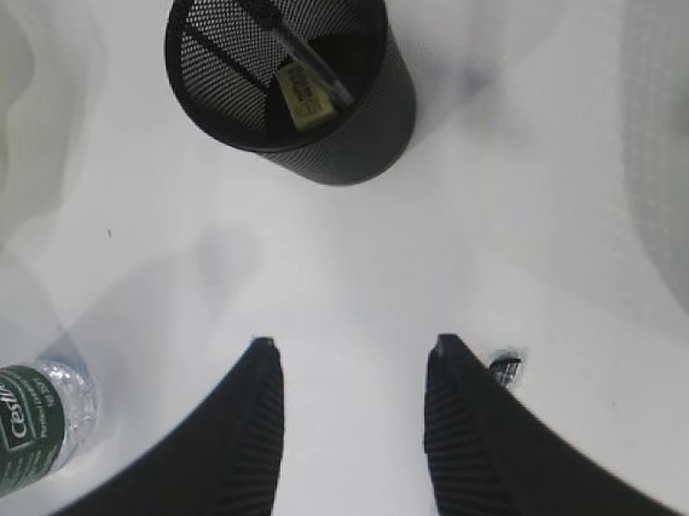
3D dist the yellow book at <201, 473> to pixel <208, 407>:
No yellow book in this image
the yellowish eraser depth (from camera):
11.6 inches
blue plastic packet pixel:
Not in this picture
